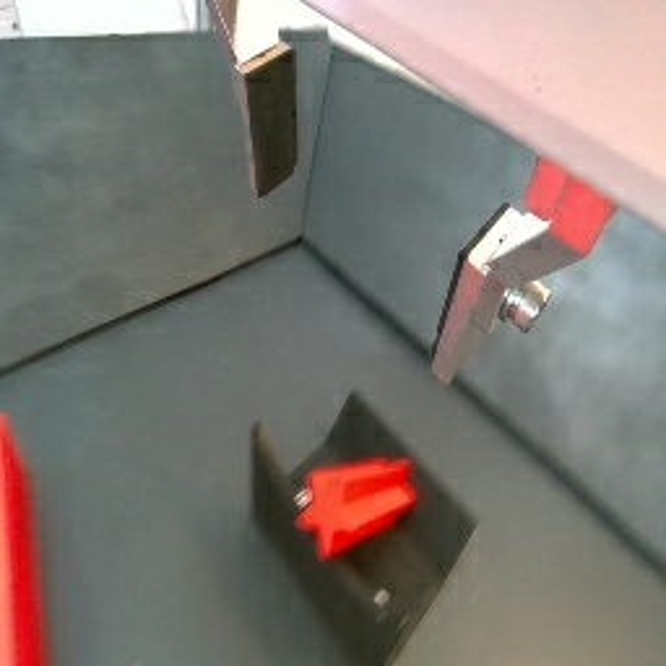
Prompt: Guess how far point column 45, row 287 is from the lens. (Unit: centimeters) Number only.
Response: 36.1

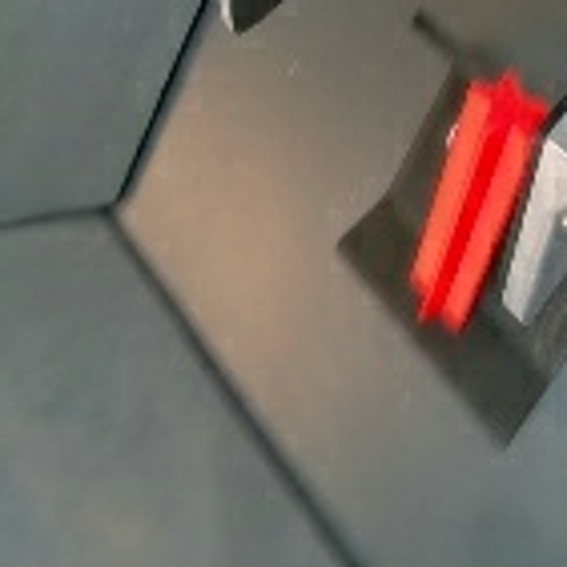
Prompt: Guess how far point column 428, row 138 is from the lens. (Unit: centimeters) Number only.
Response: 34.4

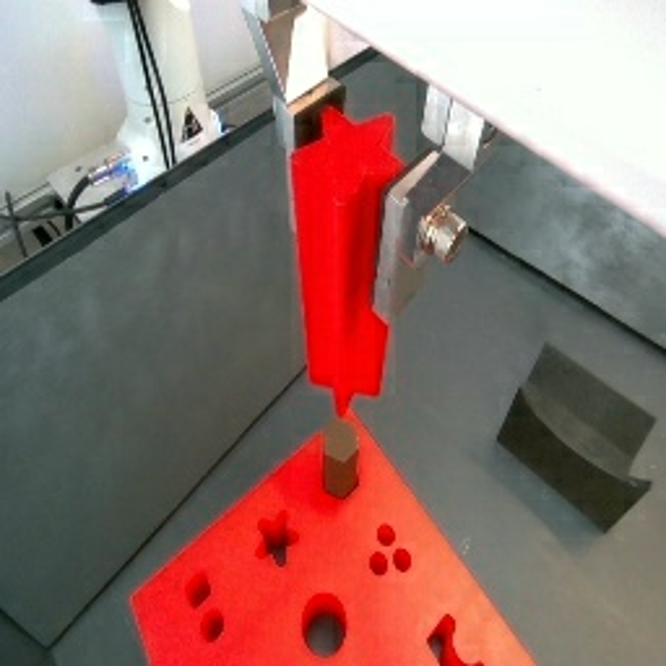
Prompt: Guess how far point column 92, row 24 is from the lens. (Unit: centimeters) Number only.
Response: 71.4

